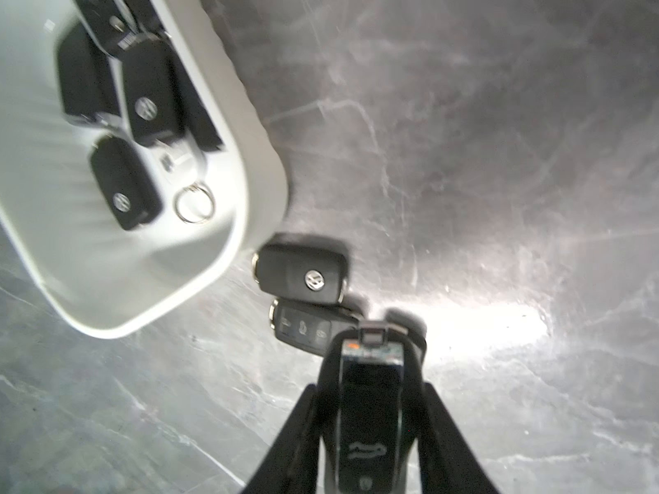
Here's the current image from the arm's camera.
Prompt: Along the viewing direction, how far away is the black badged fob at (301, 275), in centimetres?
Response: 18.4

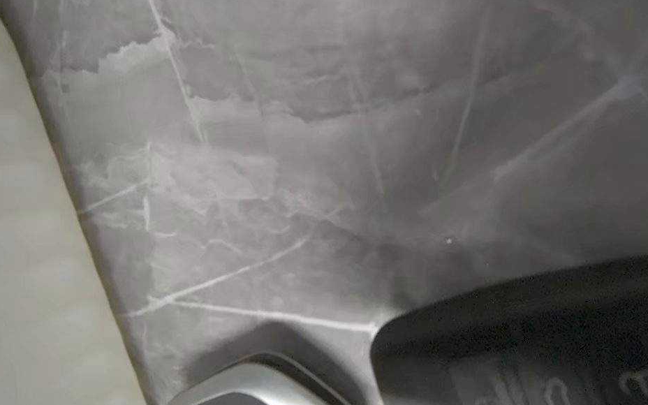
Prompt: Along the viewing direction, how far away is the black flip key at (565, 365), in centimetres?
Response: 7.7

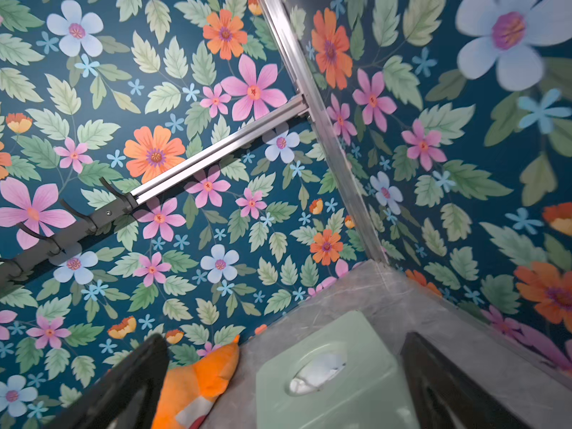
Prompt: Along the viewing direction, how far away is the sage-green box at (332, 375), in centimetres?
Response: 28.7

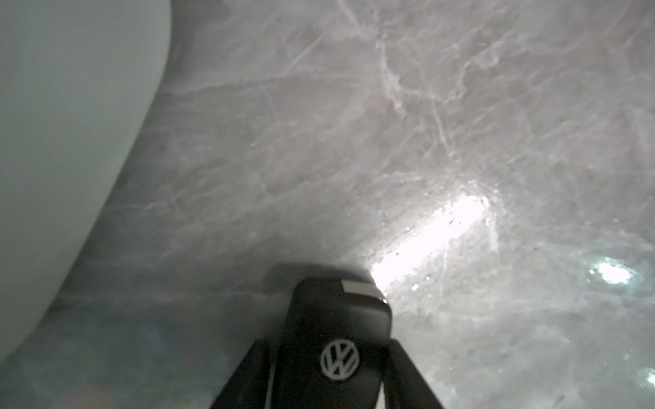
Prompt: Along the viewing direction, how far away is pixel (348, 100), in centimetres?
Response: 8.6

